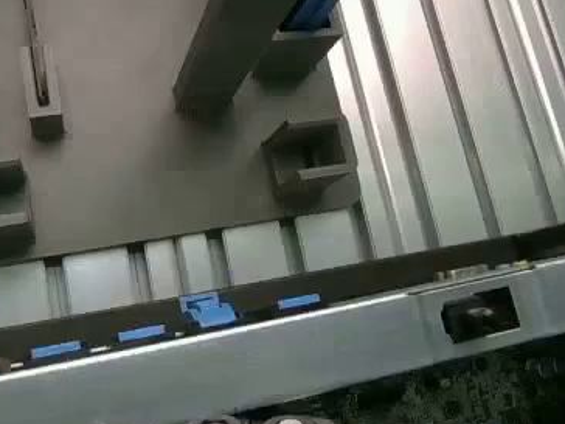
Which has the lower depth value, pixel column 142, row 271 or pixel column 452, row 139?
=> pixel column 142, row 271
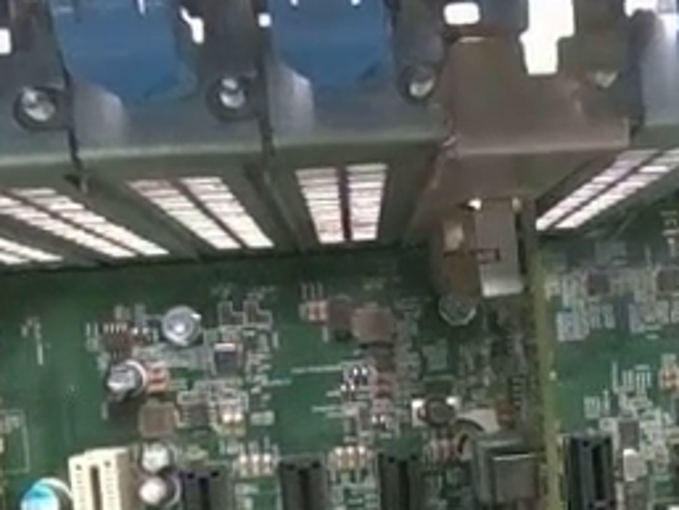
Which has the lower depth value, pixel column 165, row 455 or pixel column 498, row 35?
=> pixel column 498, row 35
